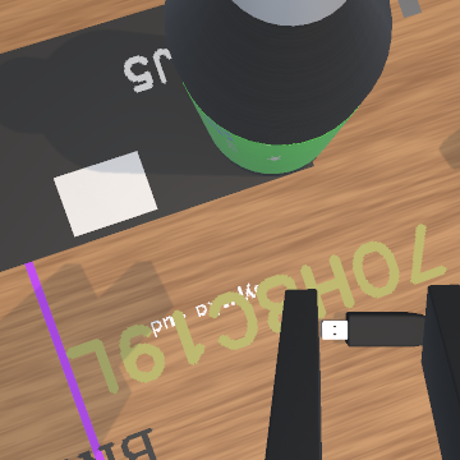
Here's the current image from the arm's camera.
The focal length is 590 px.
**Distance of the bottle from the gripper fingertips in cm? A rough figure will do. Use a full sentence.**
The straight-line distance between the gripper tips and the bottle is 6 cm.

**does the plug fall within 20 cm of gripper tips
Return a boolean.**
True

